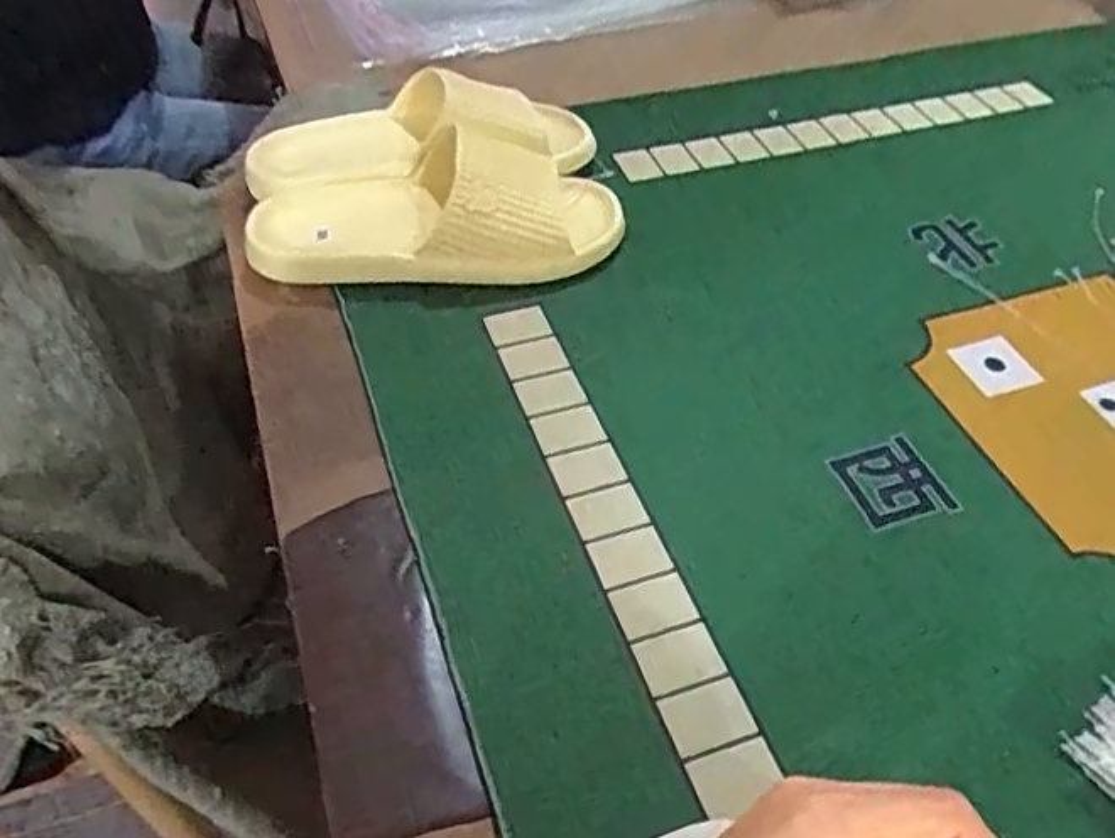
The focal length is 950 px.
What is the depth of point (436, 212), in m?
0.600
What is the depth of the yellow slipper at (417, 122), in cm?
68.1
